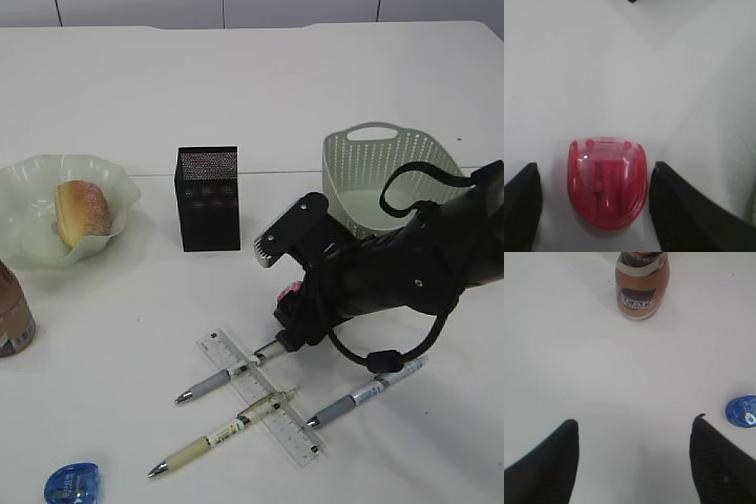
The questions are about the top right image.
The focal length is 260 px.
The z-distance from the camera to the red pencil sharpener at 606,183 is 11.8 centimetres.
In reality, the red pencil sharpener at 606,183 is 3.7 centimetres wide.
